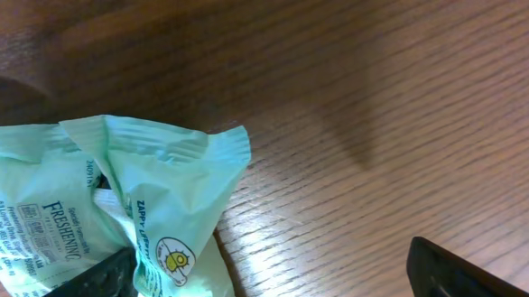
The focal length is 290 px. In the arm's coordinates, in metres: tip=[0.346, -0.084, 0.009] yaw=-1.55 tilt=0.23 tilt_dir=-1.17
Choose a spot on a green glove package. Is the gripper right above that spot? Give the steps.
Green glove package: at (57, 222)
Spot straight below the gripper: (253, 234)
Error right in the picture ≈ -0.059 m
Error up in the picture ≈ 0.021 m
Picture right, in the arm's axes = (cos(yaw), sin(yaw)) = (cos(-1.55), sin(-1.55)) = (0.021, -1.000)
Picture up, in the arm's axes = (-sin(yaw), cos(yaw)) = (1.000, 0.021)
Move = error right × picture right + error up × picture up = -0.059 × (0.021, -1.000) + 0.021 × (1.000, 0.021) = (0.020, 0.059) m
Goal = tip + move = (0.346, -0.084) + (0.020, 0.059) = (0.366, -0.025) m
Length of the move = √(0.020² + 0.059²) = 0.062 m
Lined up (within 0.02 m)? 0.062 ≥ 0.02, so no
